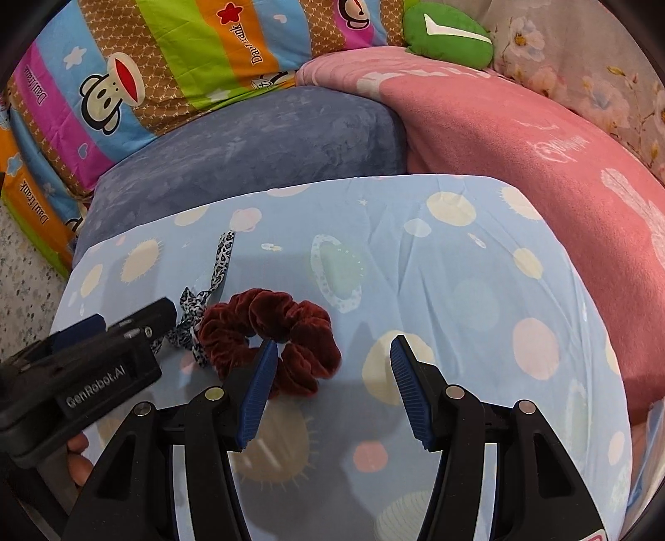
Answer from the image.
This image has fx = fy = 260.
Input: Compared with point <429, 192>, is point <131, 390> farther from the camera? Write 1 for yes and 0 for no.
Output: 0
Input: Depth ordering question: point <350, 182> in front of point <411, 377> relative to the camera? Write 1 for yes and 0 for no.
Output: 0
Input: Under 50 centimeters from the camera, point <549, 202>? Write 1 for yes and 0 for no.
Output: 1
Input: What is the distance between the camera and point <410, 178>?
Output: 25.7 centimeters.
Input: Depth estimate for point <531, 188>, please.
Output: 24.5 centimeters.
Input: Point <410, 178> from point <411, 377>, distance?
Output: 23.0 centimeters.
